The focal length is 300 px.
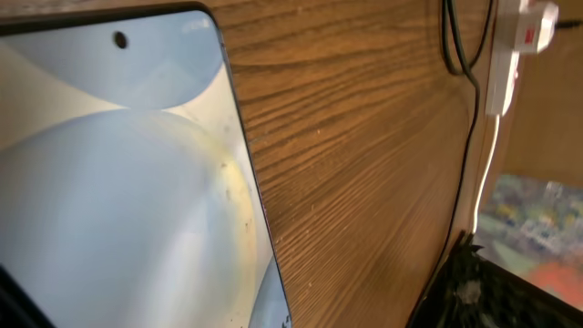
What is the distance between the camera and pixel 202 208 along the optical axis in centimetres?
10.2

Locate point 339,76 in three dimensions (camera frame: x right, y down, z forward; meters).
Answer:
(0.024, -0.046, 0.154)

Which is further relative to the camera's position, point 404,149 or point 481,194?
point 481,194

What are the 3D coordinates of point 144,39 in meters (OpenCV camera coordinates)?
(-0.039, -0.033, 0.078)

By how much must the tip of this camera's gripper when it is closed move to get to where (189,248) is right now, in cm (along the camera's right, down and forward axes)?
(-3.4, -0.5, 0.4)

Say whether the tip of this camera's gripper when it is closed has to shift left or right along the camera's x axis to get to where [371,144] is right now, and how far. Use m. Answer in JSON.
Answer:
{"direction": "right", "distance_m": 0.053}

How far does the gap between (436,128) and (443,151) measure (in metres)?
0.05

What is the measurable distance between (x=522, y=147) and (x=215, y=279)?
91.4 cm

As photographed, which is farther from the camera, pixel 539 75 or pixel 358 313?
pixel 539 75

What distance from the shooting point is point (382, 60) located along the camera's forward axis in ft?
0.60

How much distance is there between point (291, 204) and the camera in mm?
146

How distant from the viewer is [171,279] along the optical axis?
96 mm

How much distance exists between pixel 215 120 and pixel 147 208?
3.5 cm

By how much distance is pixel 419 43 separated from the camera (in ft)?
0.72

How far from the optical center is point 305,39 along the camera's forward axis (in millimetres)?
129

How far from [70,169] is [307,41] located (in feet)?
0.33

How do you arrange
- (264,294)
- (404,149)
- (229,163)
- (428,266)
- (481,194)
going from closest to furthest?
1. (229,163)
2. (264,294)
3. (404,149)
4. (428,266)
5. (481,194)

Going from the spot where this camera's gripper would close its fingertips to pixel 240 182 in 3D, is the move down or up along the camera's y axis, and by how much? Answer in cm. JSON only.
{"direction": "up", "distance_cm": 2.7}

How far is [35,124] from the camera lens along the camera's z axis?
0.06m

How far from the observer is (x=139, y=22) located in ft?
0.25

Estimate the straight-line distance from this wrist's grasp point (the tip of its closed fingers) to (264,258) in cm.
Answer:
4.4

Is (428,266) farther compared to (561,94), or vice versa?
(561,94)

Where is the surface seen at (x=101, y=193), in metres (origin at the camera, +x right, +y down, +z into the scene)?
(-0.048, 0.007, 0.075)

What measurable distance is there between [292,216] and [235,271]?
4.1 centimetres

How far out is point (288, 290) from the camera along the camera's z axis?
16.1 cm

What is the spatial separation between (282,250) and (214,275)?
1.78 inches

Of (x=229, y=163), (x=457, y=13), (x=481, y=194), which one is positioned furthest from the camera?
(x=481, y=194)
